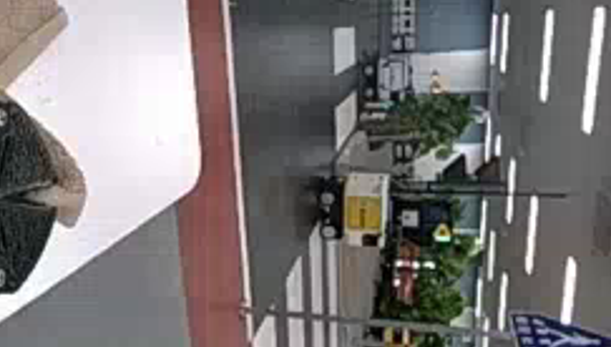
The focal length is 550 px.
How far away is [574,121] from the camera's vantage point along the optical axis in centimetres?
663.8

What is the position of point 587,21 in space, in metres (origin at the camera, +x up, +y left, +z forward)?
(1.620, -2.976, 6.289)

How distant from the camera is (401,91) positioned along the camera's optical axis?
9.510m

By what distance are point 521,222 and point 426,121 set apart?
2.326 m

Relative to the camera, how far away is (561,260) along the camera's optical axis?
6.937 metres

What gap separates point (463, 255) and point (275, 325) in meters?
10.248

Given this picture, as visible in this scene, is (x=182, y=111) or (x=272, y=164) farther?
(x=272, y=164)

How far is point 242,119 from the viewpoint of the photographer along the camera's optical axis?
341.7 cm

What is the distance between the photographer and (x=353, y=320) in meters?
3.212

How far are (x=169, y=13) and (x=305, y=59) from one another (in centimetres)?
468.1

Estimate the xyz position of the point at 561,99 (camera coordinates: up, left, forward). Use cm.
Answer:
(91.7, -316.2, 727.4)

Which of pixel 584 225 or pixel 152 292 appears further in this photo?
pixel 584 225

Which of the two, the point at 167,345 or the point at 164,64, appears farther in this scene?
the point at 167,345

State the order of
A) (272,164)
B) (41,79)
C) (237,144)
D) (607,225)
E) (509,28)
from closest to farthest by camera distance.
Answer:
(41,79)
(237,144)
(272,164)
(607,225)
(509,28)

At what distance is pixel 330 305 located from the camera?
6.477 metres

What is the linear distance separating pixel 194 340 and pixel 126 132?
2.482 metres

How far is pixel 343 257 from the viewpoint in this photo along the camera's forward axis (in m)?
7.275

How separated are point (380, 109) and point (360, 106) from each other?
55.7 centimetres

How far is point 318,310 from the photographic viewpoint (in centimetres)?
571.6

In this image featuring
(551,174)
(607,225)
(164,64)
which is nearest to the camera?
(164,64)

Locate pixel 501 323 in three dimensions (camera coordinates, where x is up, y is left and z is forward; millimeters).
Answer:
(-2994, -3860, 11304)

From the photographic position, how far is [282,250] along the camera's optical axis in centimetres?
440.6

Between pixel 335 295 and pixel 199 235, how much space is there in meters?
4.224
